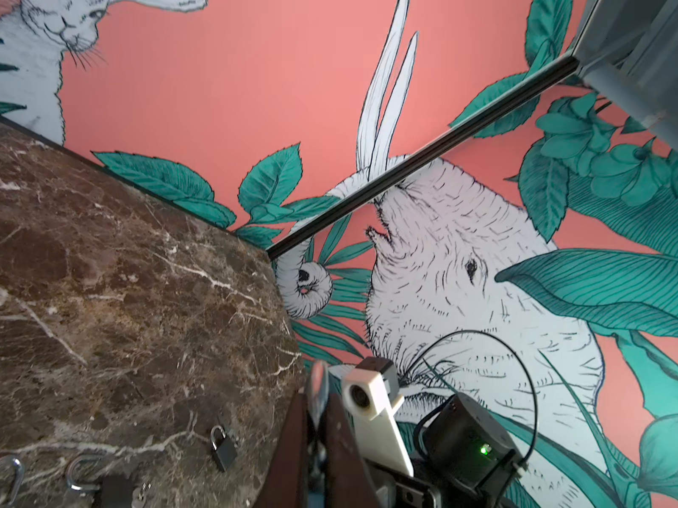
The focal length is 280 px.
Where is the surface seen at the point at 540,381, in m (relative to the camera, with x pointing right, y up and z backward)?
(0.419, -0.250, -0.650)

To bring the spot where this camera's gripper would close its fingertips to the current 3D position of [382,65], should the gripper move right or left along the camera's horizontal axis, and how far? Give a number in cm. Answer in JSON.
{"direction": "right", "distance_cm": 9.1}

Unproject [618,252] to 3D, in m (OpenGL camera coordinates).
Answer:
(0.581, 0.005, -0.655)

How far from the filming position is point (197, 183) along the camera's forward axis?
0.573 m

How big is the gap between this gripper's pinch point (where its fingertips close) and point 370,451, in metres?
0.207

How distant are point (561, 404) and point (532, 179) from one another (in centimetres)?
46.9

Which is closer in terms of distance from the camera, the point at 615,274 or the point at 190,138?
the point at 190,138

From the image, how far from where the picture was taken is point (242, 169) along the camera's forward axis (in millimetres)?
600

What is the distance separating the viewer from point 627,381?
23.94 inches

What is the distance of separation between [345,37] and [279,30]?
0.387 ft

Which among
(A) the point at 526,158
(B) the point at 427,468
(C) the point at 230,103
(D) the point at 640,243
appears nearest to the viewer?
(B) the point at 427,468

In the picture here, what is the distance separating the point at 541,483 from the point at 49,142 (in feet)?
3.343

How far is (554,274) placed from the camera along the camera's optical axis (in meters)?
0.682

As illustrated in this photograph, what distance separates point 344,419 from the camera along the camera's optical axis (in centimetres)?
8.1

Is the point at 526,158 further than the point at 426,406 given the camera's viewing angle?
Yes

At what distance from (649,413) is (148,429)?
32.99 inches

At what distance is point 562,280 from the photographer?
2.213 feet

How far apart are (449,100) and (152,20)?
642 millimetres

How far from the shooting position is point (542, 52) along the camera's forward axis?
73.2 cm

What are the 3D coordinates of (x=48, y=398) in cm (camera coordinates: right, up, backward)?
(-26.6, -12.4, -24.1)

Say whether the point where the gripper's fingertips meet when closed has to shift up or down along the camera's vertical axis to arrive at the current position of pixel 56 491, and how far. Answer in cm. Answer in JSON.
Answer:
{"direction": "down", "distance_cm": 13.8}

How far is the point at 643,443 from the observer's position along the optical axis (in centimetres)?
58.6

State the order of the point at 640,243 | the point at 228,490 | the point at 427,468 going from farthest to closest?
1. the point at 640,243
2. the point at 228,490
3. the point at 427,468

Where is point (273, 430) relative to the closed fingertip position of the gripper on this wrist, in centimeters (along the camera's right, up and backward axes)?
(-11.1, -24.6, -41.6)

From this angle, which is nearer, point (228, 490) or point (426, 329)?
point (228, 490)

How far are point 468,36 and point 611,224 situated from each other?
1.587 feet

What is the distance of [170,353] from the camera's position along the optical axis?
38.2cm
